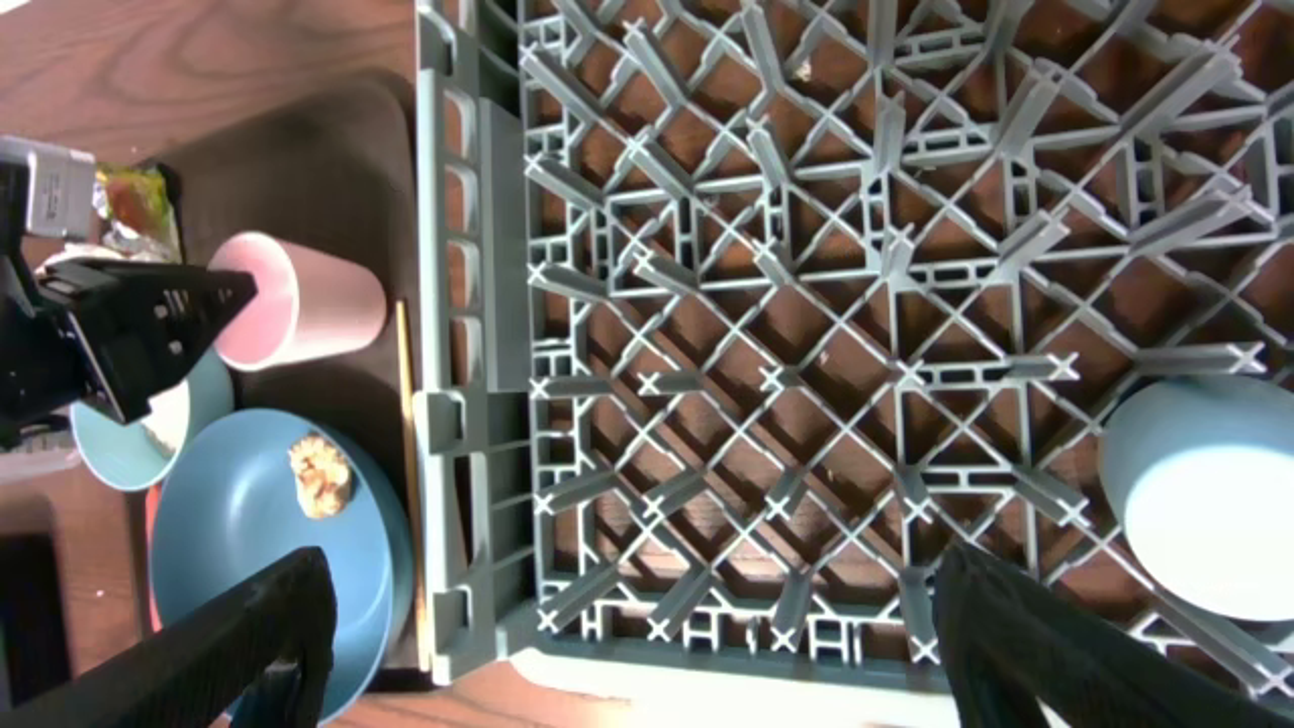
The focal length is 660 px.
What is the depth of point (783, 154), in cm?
32.4
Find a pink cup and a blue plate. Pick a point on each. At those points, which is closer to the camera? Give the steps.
Pink cup: pixel (312, 316), depth ≈ 37.8 cm
Blue plate: pixel (231, 524), depth ≈ 46.5 cm
Depths: 37.8 < 46.5
Closer: pink cup
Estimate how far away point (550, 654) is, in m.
0.352
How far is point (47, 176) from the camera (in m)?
0.290
